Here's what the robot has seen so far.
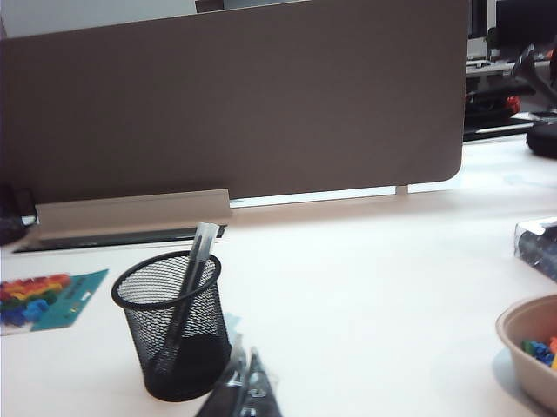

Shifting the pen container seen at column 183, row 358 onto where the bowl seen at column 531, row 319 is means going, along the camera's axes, 288 millimetres to the right, 33 millimetres up and 1 millimetre back.
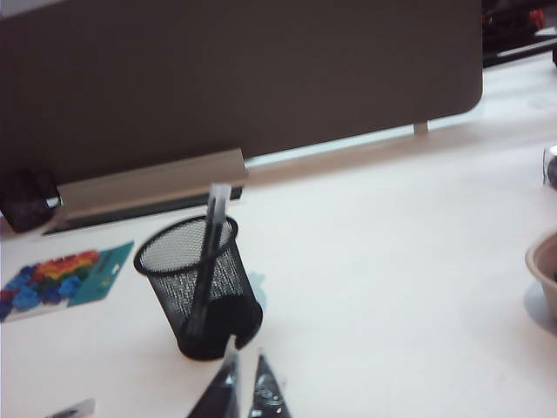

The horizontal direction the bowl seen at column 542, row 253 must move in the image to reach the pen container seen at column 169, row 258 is left.
